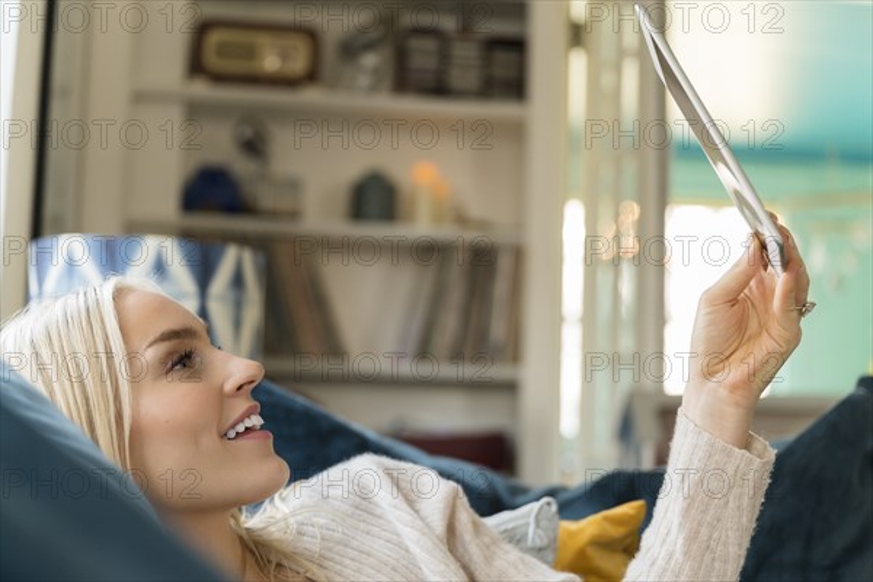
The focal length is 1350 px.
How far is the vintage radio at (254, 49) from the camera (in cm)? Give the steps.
Opposite edges: (191, 49), (319, 57)
True size ~ 36.1 cm
Size in pixels = sqrt((319 - 191)**2 + (57 - 49)**2) = 128 px
Depth = focal length * true size / size in pixels = 1350 * 36.1 / 128 = 380.7 cm
